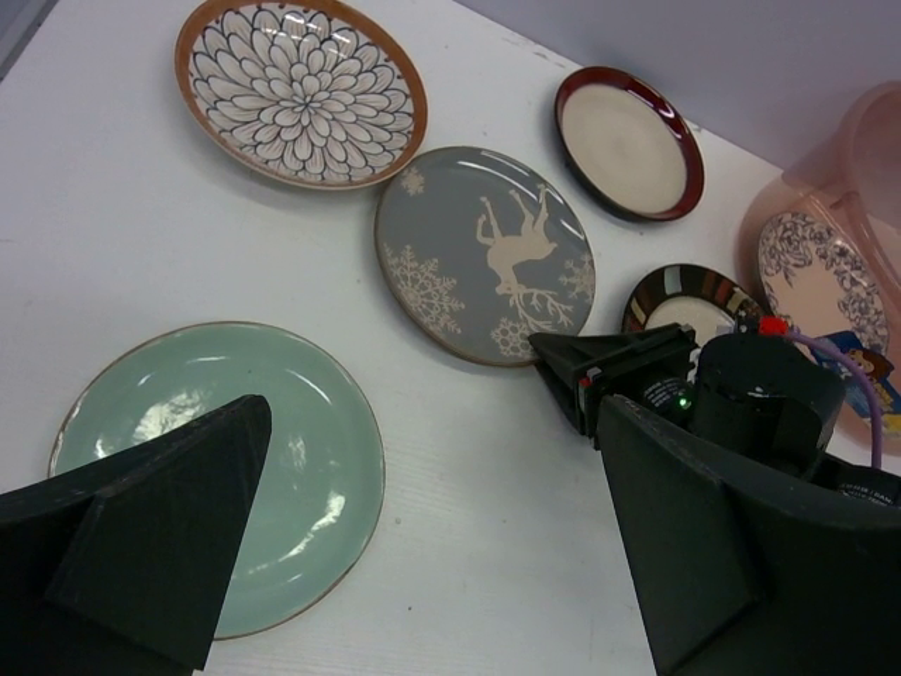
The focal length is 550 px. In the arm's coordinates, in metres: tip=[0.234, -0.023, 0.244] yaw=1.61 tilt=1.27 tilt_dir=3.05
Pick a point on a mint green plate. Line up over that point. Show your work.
Mint green plate: pixel (317, 506)
Spot straight below the gripper: (309, 493)
Gap right in the picture ~ 0.007 m
Gap up in the picture ~ -0.008 m
Picture right, in the arm's axes = (cos(yaw), sin(yaw)) = (cos(1.61), sin(1.61)) = (-0.039, 0.999)
Picture up, in the arm's axes = (-sin(yaw), cos(yaw)) = (-0.999, -0.039)
Move = gap right * picture right + gap up * picture up = 0.007 * (-0.039, 0.999) + (-0.008) * (-0.999, -0.039) = (0.008, 0.007) m
Goal = tip + move = (0.234, -0.023) + (0.008, 0.007) = (0.242, -0.016) m
Length of the move = sqrt(0.008**2 + 0.007**2) = 0.011 m
Lined up before moving (within 0.02 m)? 0.011 < 0.02, so yes
